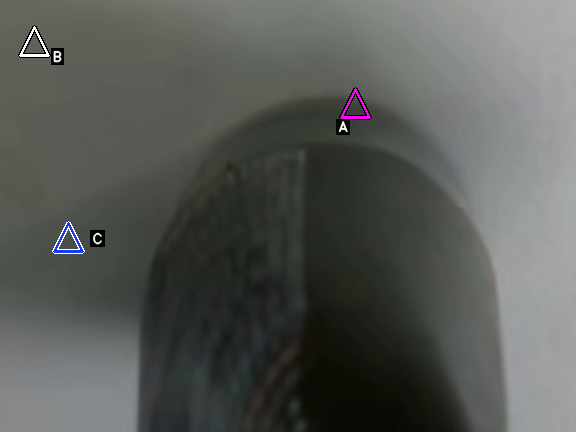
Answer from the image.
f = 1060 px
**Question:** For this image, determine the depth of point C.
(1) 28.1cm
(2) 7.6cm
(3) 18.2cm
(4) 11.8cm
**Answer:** 3

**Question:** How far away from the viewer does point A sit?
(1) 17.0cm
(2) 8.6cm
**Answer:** 1

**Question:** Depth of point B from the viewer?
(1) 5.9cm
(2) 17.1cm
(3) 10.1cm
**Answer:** 2

